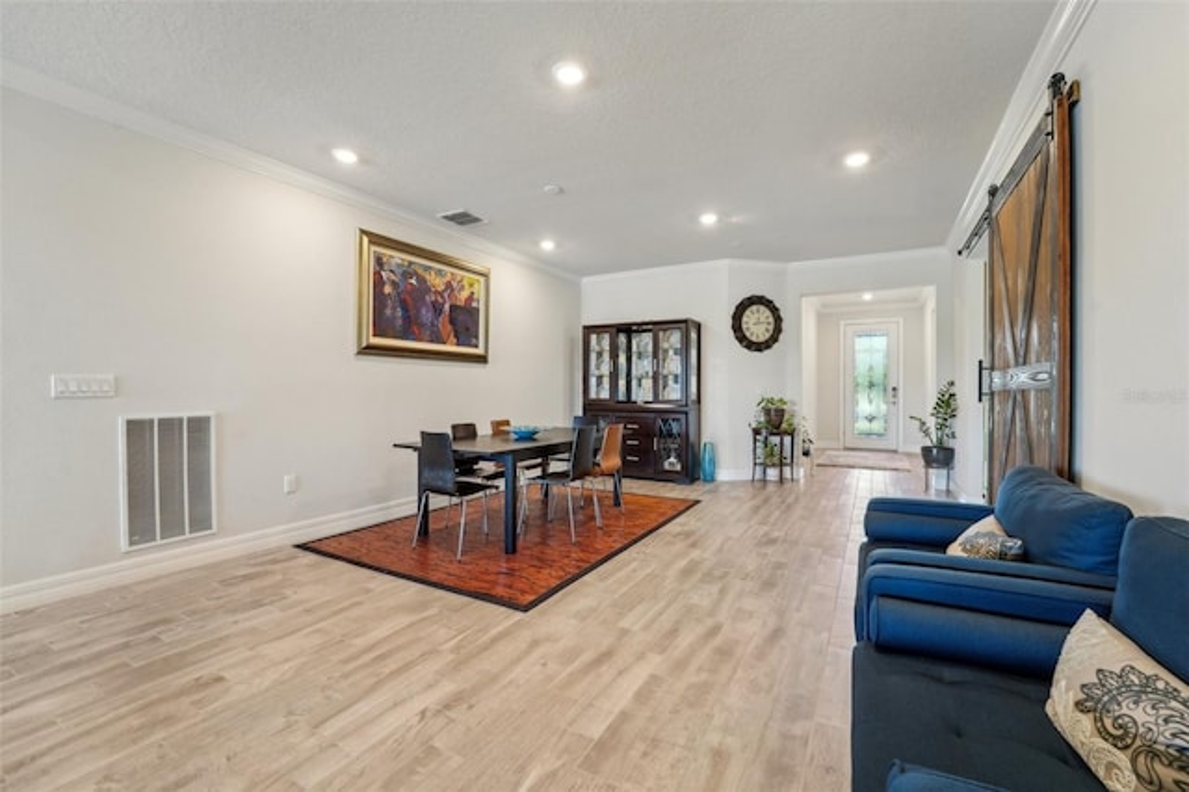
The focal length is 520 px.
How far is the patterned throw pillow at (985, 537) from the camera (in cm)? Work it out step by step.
Opposite edges: (947, 547), (1024, 553)
Real span ≈ 26.1 cm
Apparent span = √((1024 - 947)² + (553 - 547)²) = 77 px
Depth = focal length · real span / apparent span = 520 · 26.1 / 77 = 176.3 cm
